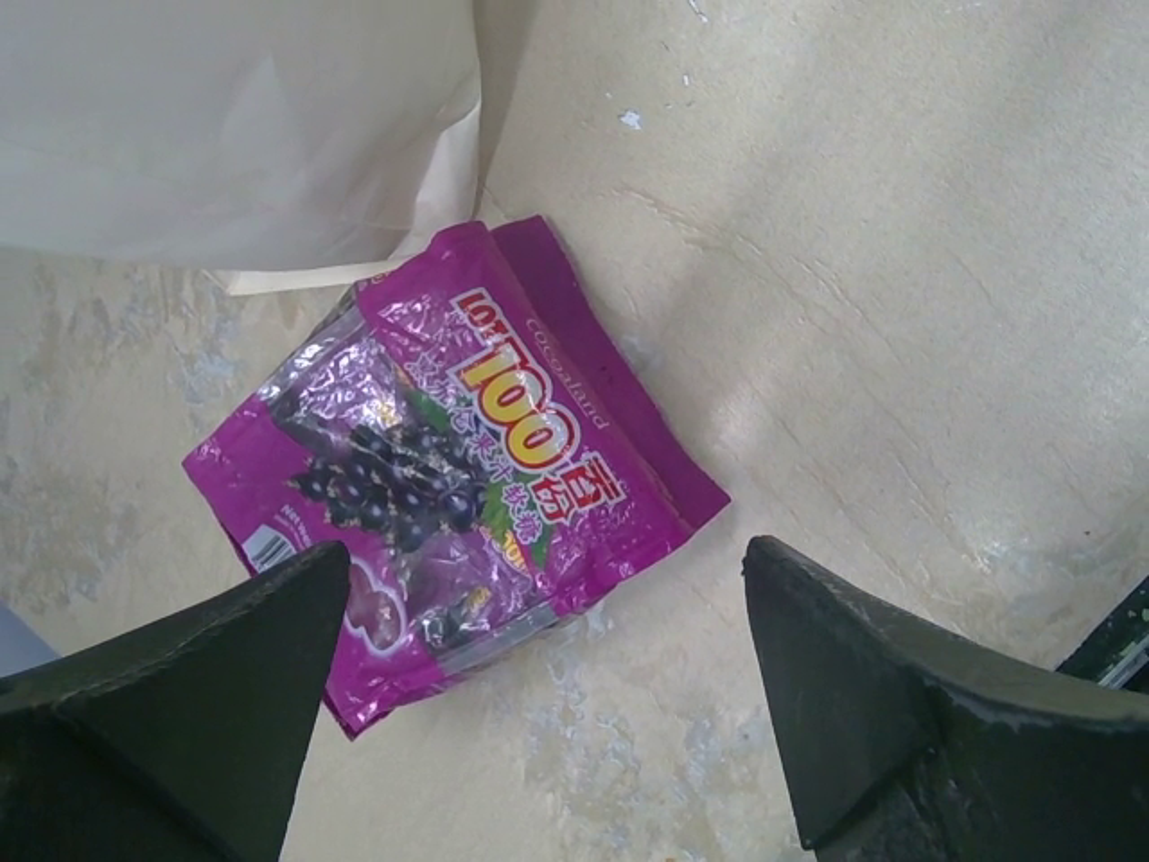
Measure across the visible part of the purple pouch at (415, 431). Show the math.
True size: about 12.6 cm
Opposite edges: (338, 315), (545, 626)
Size in the image = sqrt((545 - 338)^2 + (626 - 315)^2) = 374 px
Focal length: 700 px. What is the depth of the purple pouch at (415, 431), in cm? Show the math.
Depth = focal length * true size / size in the image = 700 * 12.6 / 374 = 23.6 cm
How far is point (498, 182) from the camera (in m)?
0.27
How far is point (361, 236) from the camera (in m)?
0.25
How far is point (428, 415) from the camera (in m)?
0.23
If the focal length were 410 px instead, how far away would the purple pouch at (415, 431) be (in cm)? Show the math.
Depth = focal length * true size / size in the image = 410 * 12.6 / 374 = 13.8 cm
